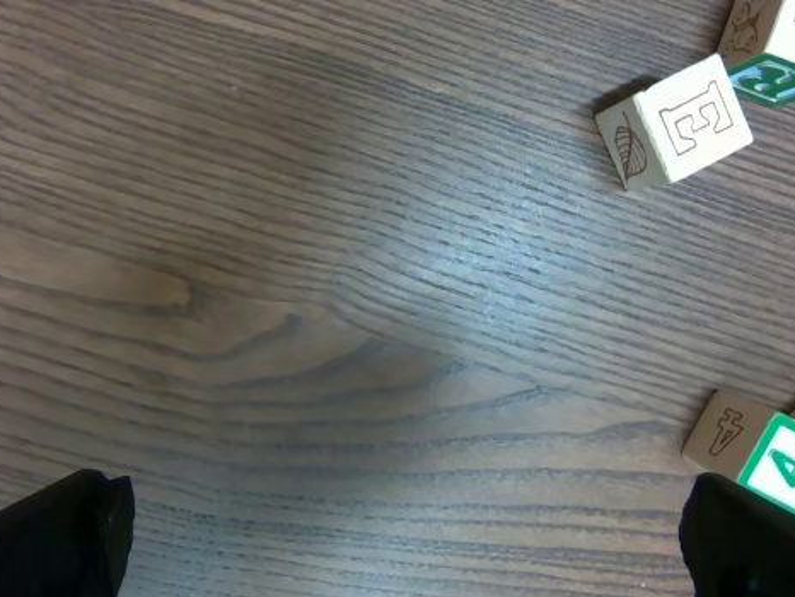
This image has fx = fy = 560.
**The white acorn cube at (674, 128) - right of the hand or not? Answer in JSON.**
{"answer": true}

**remaining fingertip advance to the white acorn cube at (674, 128)? Use centimetres. Answer in JSON.**
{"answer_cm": 10.9}

